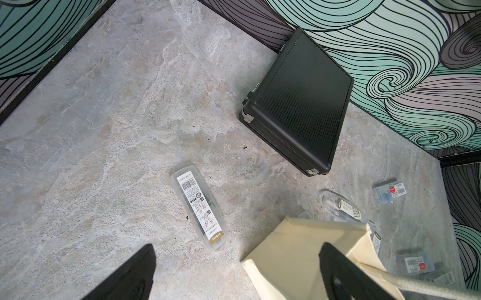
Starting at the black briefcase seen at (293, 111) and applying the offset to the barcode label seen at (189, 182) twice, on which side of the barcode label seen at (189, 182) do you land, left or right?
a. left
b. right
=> a
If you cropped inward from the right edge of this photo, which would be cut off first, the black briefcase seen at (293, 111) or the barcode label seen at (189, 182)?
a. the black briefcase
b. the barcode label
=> a
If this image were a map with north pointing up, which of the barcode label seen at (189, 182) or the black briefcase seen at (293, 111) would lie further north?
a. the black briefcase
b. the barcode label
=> a
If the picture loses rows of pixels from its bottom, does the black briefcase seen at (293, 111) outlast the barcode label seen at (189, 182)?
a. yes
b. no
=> a
